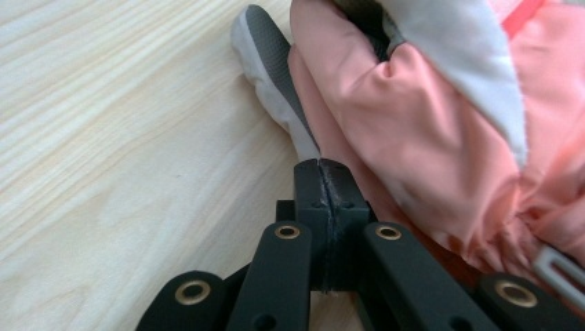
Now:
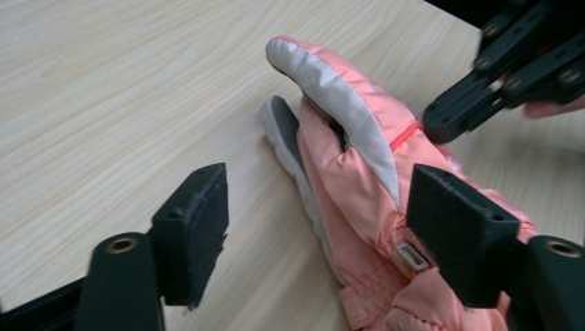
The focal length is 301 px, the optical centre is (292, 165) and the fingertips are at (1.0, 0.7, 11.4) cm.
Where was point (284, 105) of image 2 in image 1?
[266, 18]
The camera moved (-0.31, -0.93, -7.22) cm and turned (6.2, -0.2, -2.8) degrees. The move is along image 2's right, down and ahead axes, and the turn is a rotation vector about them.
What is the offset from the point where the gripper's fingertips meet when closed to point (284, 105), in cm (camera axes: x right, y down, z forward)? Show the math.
In image 1: (266, 18)
Lens distortion: small
Corrected for the turn = (266, 18) rotated by (-6.2, 0.2, 2.8) degrees = (274, 55)
Disparity in y = 55 − 105 = -50 px
Pixels from centre = 55 − 165 = -110 px
Depth = (focal length × move down − pixels from centre × move ahead) / disparity = (301 × (-0.93) − (-110) × (-7.22)) / (-50) = (-279.93 − 794.2) / (-50) = -1074.13 / (-50) = 21.5 cm
Right of the camera = (x − centre x) × depth / focal length = (284 − 292) × 21.5 / 301 = -0.6 cm
Down from the camera = (y − centre y) × depth / focal length = (105 − 165) × 21.5 / 301 = -4.3 cm
Offset = (right, down, depth) − fingertips = (-0.6, -4.3, 21.5) − (1.0, 0.7, 11.4) = (-1.6, -5.0, 10.1) cm
If I closed now, would that point be between the fingertips? no
